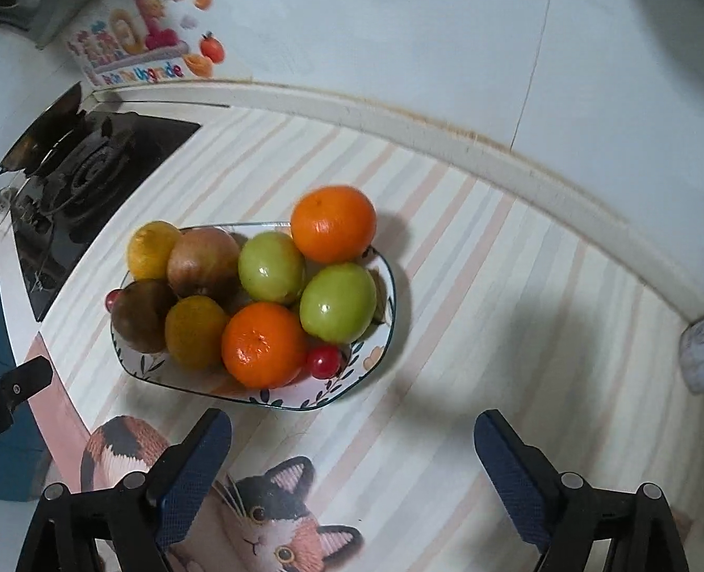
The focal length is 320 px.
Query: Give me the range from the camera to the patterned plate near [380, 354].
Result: 22.1 centimeters.
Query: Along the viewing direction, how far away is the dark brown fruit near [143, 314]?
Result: That's 22.1 centimeters.
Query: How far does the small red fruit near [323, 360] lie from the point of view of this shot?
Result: Somewhere near 22.3 centimeters.
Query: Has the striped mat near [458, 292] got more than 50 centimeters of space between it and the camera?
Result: no
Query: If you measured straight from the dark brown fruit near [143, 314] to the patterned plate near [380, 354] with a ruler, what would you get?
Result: Best guess: 18.9 centimeters.
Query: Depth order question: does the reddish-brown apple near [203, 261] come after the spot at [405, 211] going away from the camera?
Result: no
